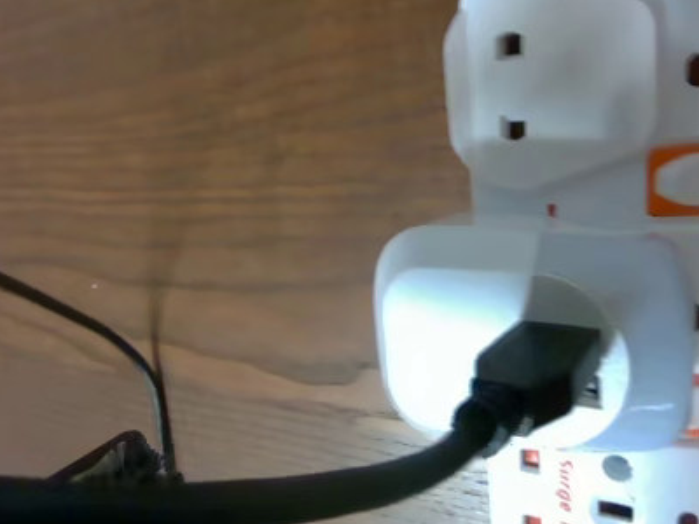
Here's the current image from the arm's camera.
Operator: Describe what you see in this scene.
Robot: A white power strip with orange switch areas lies along the right side of a brown wood-grain surface. A white adapter is plugged into it, with a black cable connected to the adapter. The black cable runs toward the lower left, where a thinner dark cord loops beside it.
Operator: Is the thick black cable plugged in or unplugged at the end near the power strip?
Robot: Plugged in
Operator: closer one? pixel (498,186) / the point seen at (540,317)
Robot: The point seen at (540,317).
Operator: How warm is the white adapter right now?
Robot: Can't tell from the photo
